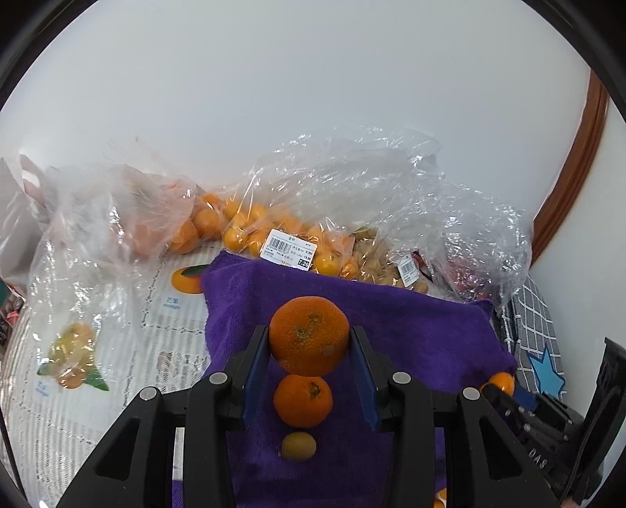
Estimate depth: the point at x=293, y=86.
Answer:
About 0.237 meters
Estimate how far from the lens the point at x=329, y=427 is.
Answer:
About 0.162 meters
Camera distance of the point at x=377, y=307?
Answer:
About 0.255 meters
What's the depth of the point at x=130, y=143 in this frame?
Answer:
About 0.241 meters
